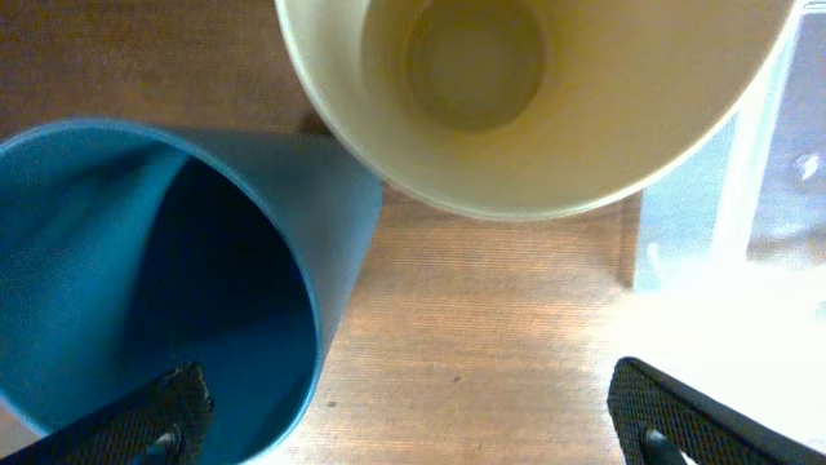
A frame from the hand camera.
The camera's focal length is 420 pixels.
To be level with the blue cup near [116, 265], the gripper must still advance 0.051m.
Pointing the fingers straight at the blue cup near [116, 265] calls for a shift of 0.101m left and 0.000m up.
